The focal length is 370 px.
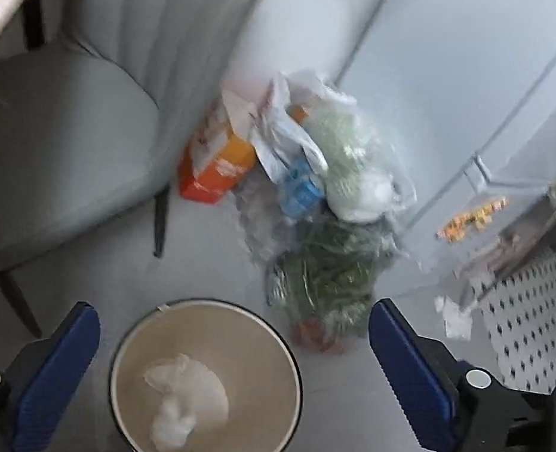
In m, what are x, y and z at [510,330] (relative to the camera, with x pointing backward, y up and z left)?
(-1.346, -0.468, -1.045)

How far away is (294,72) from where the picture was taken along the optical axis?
94.1 cm

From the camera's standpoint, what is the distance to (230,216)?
43.31 inches

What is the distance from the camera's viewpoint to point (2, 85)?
1.601ft

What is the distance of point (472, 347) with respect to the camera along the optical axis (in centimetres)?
122.7

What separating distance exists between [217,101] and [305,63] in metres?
0.277

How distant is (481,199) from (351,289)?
1.169ft

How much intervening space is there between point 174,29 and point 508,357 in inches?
63.90

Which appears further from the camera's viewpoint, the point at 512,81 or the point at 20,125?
the point at 512,81

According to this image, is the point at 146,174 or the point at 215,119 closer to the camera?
the point at 146,174

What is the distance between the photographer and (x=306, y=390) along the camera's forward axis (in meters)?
0.902

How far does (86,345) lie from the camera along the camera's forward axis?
97 mm

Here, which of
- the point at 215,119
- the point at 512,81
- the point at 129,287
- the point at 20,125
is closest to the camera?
the point at 20,125

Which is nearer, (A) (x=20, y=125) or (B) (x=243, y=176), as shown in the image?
(A) (x=20, y=125)

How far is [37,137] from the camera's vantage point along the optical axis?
0.471m

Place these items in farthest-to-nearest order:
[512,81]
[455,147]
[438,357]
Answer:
[455,147] > [512,81] > [438,357]

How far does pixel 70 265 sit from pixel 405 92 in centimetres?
92.3

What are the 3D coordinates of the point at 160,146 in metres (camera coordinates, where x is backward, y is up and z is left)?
(-0.519, 0.118, 0.173)

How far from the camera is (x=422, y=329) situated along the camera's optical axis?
1.174 metres

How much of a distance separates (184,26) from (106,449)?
0.847 metres

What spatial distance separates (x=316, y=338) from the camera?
87.1cm

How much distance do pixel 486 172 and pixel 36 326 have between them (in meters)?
0.987

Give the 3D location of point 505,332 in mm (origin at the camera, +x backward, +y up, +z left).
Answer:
(-1323, -466, -996)
